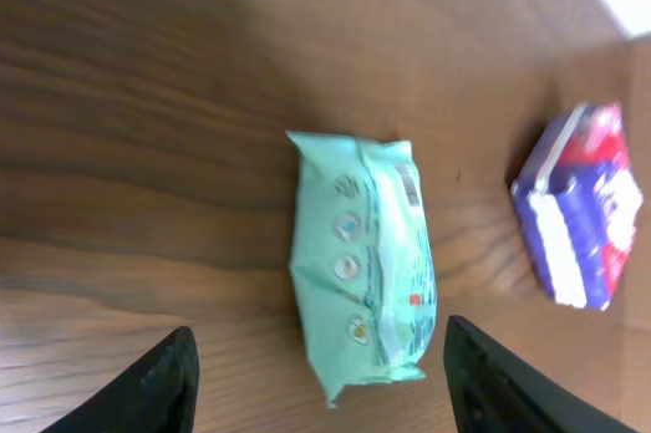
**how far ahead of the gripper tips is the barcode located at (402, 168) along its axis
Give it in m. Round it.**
0.12 m

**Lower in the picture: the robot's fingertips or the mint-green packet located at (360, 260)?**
the robot's fingertips

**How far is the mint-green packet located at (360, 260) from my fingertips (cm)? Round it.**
8 cm

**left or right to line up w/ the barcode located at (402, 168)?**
right

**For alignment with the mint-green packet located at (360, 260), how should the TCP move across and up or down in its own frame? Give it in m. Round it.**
0.02 m to the right and 0.02 m down

